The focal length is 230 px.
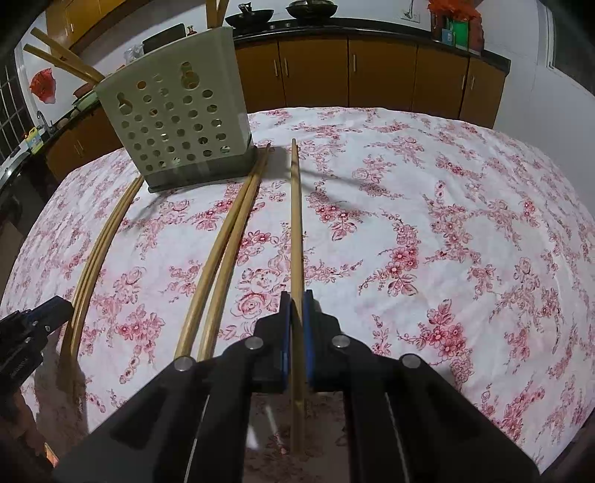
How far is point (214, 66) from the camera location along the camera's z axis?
0.414 ft

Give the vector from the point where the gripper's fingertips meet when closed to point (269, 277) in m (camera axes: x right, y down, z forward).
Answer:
(-0.018, -0.014, 0.017)

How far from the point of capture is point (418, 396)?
47 millimetres

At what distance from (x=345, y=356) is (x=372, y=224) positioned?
0.116m

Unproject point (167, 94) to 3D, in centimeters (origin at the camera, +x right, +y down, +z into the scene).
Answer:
(-10.6, -12.3, 13.8)

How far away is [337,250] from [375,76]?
1.372m

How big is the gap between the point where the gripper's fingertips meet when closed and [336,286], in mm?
27

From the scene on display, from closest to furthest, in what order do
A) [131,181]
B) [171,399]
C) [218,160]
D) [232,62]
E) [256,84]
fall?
[171,399]
[232,62]
[218,160]
[131,181]
[256,84]

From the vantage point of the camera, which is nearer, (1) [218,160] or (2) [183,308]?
(2) [183,308]

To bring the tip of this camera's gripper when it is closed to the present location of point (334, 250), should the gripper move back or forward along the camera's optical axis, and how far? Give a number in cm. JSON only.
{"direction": "forward", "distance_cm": 2.4}

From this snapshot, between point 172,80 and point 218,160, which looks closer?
point 172,80

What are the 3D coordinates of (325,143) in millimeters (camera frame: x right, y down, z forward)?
(34, -113, 242)

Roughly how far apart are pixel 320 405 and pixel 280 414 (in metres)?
0.022

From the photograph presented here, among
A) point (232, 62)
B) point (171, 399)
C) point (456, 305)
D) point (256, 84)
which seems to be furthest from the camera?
point (256, 84)

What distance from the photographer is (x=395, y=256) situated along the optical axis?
0.145 m

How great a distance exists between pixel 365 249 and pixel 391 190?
2.88 inches

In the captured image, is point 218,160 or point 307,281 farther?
point 218,160

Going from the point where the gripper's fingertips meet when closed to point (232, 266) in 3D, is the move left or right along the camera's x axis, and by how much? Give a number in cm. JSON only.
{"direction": "left", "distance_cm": 4.5}

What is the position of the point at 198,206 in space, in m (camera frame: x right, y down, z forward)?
(-0.090, -0.033, 0.195)

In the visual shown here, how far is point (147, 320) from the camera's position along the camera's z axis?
13.1 centimetres

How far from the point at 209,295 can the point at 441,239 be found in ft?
0.569

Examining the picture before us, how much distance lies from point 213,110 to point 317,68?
123.4 cm

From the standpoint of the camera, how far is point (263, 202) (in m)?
0.189

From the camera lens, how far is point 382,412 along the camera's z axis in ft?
0.144

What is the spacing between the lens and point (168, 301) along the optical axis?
0.458ft

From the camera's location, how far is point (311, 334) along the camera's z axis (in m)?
0.082

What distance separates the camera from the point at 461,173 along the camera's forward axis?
0.200 m
